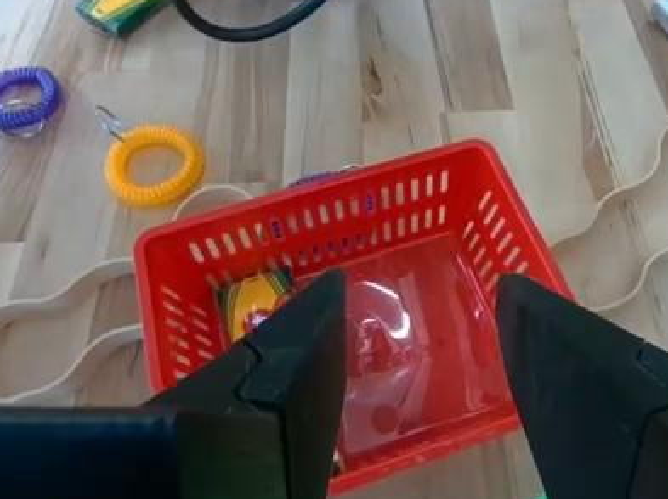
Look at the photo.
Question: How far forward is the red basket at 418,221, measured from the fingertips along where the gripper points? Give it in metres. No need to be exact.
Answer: 0.15m

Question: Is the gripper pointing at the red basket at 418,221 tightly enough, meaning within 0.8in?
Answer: No

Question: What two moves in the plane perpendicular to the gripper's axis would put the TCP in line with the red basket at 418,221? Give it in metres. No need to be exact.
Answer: Right by 0.01m, then down by 0.04m

